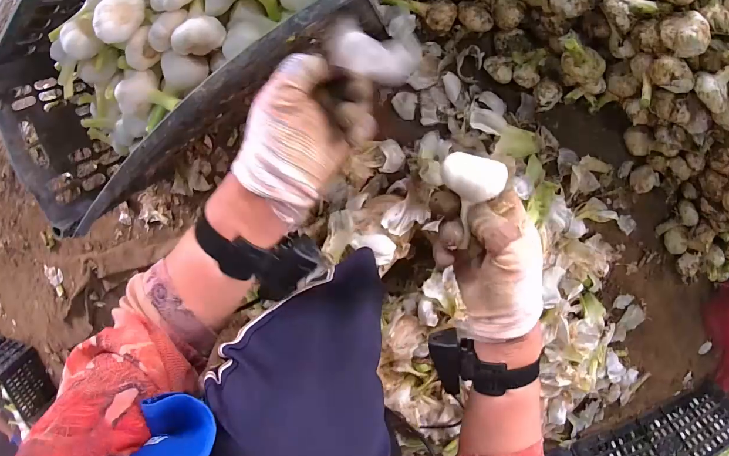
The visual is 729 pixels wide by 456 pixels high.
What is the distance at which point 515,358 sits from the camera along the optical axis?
291 millimetres

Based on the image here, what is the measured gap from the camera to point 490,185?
0.911 ft

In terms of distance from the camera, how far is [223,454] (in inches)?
6.43

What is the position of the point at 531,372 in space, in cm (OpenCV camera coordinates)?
(15.6, 13.4, 29.2)

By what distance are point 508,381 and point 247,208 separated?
27.5cm

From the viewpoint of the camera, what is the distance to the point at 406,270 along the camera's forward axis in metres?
0.585

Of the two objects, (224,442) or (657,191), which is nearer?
(224,442)

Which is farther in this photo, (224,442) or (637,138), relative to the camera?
(637,138)

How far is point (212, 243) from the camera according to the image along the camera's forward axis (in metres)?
0.278

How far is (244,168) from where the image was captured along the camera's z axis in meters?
0.266

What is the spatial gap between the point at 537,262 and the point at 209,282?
28.0 cm

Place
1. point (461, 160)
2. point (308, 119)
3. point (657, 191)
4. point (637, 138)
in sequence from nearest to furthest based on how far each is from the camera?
point (308, 119), point (461, 160), point (637, 138), point (657, 191)

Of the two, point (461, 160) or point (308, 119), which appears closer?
point (308, 119)

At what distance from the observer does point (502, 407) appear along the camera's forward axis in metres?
0.293

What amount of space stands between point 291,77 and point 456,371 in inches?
12.27

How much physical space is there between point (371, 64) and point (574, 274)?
46.6cm

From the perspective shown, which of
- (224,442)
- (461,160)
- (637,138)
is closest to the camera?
(224,442)

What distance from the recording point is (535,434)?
0.287m

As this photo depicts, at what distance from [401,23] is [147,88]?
335mm

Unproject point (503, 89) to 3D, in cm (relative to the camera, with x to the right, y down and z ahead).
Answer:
(20.4, -21.3, 48.6)

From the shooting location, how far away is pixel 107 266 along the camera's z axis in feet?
2.124

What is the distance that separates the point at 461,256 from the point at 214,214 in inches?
8.73

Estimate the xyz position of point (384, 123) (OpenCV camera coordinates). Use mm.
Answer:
(28, -155, 516)
